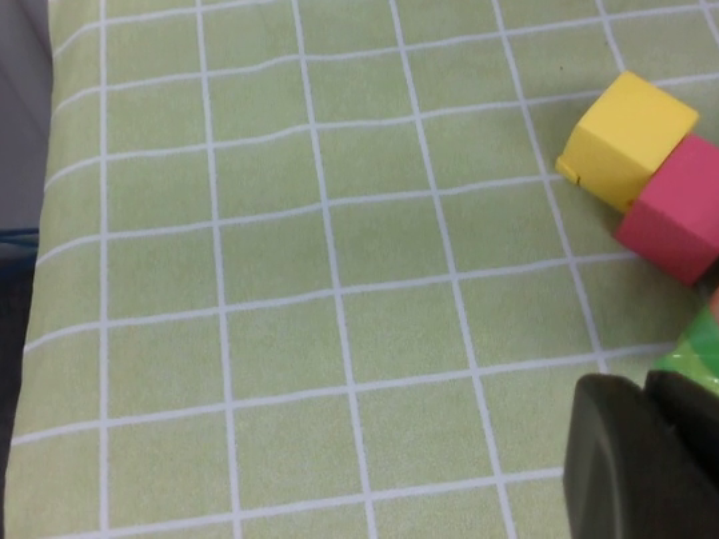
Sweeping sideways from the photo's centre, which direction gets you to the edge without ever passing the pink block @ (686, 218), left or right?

Left

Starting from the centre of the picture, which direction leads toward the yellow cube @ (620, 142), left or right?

Right

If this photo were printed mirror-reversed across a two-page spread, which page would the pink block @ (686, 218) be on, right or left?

Left

